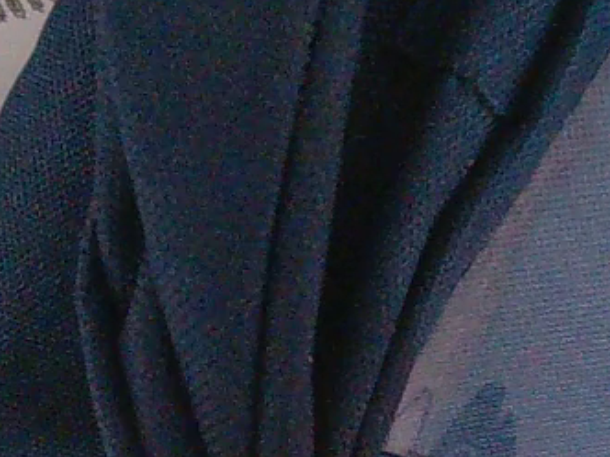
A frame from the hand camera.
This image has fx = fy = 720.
Camera distance of the spot at pixel (460, 320)?
Answer: 0.160 metres.
Depth check: which is nearer the camera, the spot at pixel (587, 338) or the spot at pixel (386, 169)?
Answer: The spot at pixel (386, 169).
Of the two, the spot at pixel (561, 215) and the spot at pixel (263, 287), which is closest to the camera?
Answer: The spot at pixel (263, 287).
Between the spot at pixel (15, 322) and the spot at pixel (583, 167), which is at greater depth?
Answer: The spot at pixel (583, 167).
